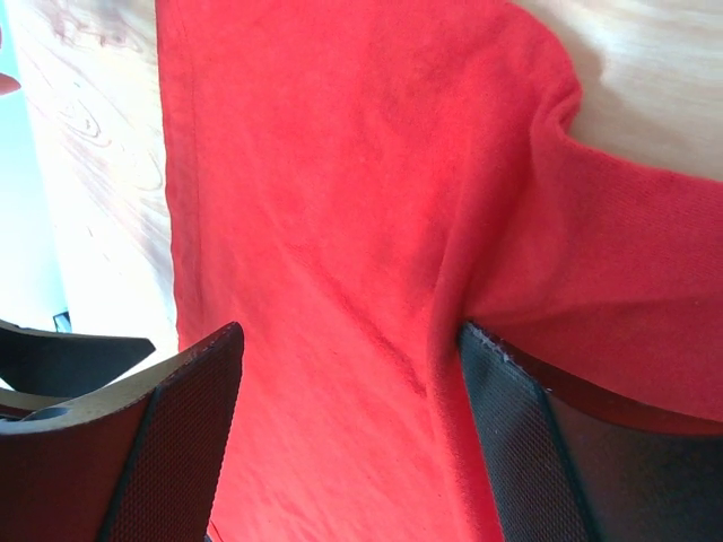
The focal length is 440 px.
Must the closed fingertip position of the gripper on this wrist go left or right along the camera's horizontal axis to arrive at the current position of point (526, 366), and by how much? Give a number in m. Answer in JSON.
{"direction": "right", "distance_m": 0.040}

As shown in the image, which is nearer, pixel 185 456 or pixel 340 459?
pixel 185 456

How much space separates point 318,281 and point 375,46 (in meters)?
0.097

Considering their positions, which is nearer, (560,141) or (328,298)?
(560,141)

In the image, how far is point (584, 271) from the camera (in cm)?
11.1

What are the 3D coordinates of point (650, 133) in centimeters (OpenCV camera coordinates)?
(6.7, -3.1, 9.8)

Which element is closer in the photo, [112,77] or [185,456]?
[185,456]

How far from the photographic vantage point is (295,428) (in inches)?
9.90

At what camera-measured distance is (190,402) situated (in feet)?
0.325

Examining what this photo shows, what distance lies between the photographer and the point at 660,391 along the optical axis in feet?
0.355

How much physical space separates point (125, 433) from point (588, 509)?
0.077m

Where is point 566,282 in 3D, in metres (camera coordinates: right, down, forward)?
(0.055, 0.004, 0.115)

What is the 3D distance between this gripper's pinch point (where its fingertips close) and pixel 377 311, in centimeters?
2.6

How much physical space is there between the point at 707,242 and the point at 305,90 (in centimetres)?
13.3

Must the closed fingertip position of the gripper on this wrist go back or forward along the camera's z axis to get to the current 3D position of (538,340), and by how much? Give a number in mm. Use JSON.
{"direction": "back", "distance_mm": 22}

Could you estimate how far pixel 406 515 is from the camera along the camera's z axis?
0.667 feet

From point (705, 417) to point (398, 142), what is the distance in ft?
0.365

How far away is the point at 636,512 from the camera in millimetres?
61

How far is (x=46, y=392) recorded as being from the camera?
279 mm

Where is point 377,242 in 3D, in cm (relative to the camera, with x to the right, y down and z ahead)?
(0.8, -1.0, 16.2)

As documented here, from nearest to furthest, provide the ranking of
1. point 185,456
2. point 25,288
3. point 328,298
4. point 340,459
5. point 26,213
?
point 185,456
point 328,298
point 340,459
point 26,213
point 25,288

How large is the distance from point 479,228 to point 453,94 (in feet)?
0.129

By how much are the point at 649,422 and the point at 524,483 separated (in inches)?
1.57

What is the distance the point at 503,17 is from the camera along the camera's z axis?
0.109m

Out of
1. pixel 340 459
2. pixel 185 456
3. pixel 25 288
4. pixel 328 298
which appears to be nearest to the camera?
pixel 185 456

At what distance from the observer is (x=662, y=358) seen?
106mm

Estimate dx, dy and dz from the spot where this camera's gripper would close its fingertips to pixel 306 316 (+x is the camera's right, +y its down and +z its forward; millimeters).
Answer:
(-23, 2, 58)
